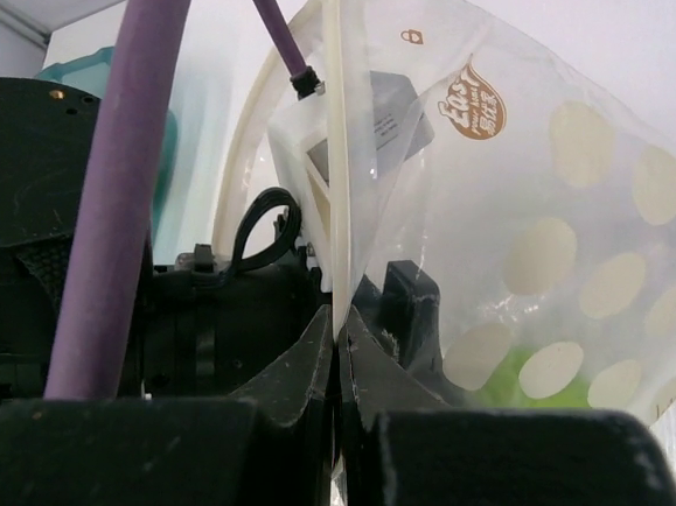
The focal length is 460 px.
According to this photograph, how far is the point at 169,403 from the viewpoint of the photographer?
0.113 feet

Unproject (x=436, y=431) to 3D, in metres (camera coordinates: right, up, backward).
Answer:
(0.007, -0.013, -0.032)

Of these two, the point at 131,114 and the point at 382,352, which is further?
the point at 382,352

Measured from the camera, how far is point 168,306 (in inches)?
6.24

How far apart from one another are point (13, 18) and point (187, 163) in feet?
1.749

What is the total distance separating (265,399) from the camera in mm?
76

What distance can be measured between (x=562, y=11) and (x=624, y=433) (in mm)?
415

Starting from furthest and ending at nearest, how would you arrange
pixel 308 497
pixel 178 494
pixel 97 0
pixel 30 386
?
1. pixel 97 0
2. pixel 30 386
3. pixel 308 497
4. pixel 178 494

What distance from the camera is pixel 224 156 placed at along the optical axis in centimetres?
49.0

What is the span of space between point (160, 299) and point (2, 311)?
0.150 ft

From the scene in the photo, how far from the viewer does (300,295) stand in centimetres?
17.7

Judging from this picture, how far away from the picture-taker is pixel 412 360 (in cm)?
15.6

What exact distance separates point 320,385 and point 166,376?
0.094 m

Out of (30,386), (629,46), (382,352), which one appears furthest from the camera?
(629,46)

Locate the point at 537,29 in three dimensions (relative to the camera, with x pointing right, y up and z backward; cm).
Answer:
(16.1, 18.0, -36.1)

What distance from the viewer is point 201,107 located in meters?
0.532

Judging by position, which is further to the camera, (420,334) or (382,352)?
(420,334)

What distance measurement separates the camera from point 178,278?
0.161 m

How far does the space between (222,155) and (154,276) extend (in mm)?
360

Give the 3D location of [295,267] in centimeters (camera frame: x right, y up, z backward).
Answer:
(-1.6, -0.6, -18.1)

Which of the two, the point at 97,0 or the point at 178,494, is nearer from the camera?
the point at 178,494

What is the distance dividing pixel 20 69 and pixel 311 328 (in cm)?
91.6

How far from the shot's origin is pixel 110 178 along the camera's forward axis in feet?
0.246
